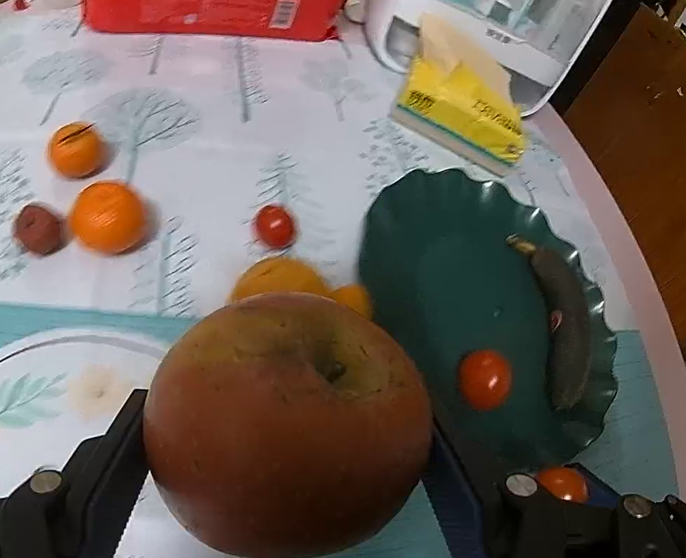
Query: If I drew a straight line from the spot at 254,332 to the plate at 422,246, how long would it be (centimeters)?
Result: 24.8 cm
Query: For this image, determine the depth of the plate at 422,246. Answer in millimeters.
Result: 317 mm
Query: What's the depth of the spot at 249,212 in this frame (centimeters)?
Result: 28.6 cm
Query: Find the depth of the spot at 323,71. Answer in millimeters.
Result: 424 mm
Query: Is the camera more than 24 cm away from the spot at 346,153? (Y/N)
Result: Y
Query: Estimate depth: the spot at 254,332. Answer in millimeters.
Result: 83 mm
